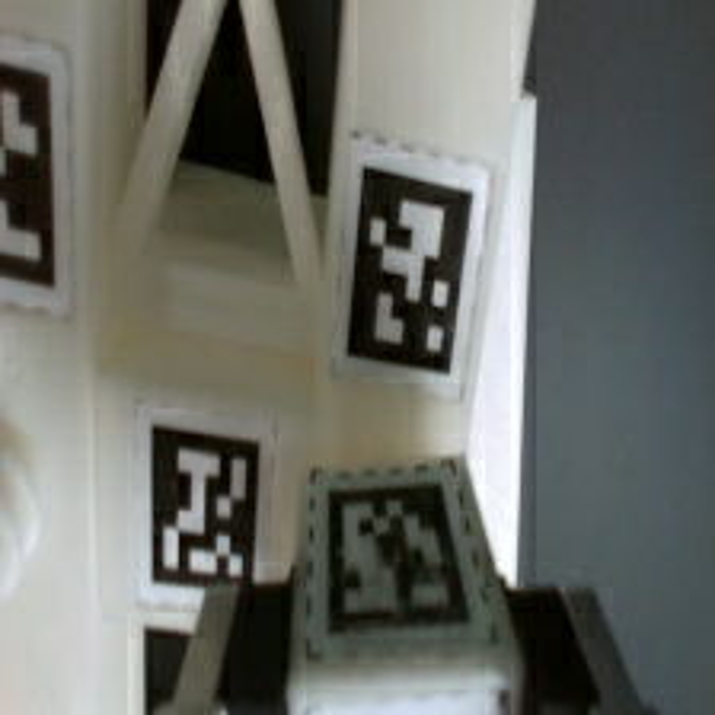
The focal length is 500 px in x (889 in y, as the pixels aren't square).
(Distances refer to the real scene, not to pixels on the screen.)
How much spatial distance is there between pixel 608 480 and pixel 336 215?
0.185 metres

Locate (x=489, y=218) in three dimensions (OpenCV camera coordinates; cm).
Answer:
(2.3, -1.4, 9.3)

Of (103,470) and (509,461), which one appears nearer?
(103,470)

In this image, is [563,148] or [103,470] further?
[563,148]

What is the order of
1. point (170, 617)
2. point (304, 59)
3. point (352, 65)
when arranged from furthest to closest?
1. point (304, 59)
2. point (170, 617)
3. point (352, 65)

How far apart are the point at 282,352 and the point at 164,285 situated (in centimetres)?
2.5

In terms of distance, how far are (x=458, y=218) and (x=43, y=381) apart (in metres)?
0.082

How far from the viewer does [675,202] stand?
20.2 cm

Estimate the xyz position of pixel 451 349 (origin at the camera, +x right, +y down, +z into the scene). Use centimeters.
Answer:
(1.7, 0.0, 9.8)

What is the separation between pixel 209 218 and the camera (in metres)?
0.121

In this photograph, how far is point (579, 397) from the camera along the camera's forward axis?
21.8cm

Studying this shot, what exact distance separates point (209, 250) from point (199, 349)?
1.2 cm

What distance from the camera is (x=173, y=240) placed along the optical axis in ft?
0.345

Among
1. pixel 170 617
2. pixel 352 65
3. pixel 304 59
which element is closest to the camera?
pixel 352 65

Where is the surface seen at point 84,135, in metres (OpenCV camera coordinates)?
(-0.049, -0.022, 0.090)

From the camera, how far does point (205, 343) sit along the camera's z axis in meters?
0.105

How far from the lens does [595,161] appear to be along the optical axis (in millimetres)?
195

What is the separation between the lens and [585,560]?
0.237 meters

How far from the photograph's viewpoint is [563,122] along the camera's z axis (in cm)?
19.1

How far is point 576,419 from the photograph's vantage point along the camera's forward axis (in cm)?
22.0

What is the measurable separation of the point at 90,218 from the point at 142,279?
12 mm

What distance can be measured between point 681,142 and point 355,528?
0.182m
